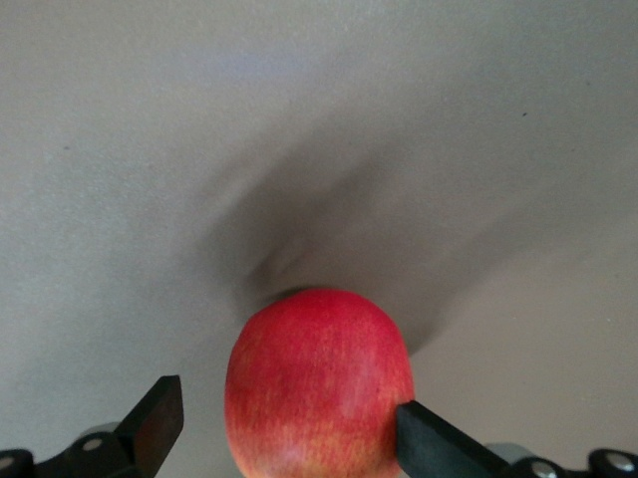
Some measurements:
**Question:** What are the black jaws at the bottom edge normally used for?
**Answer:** Gripping and picking up objects

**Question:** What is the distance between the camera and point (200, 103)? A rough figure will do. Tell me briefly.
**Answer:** The camera is 6 inches from point (200, 103).

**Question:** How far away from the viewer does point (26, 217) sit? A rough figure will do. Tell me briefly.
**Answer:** Close to 6 inches.

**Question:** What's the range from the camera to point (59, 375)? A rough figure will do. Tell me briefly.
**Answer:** 7 inches from the camera.

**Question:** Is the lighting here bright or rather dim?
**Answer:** Rather dim, with soft shadows

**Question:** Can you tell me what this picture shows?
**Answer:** A red apple sits on a plain greyish surface between the two black jaws of a gripper, with soft shadows stretching out behind it.

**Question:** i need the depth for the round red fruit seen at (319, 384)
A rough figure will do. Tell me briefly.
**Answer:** The round red fruit seen at (319, 384) sits about 5 inches away.

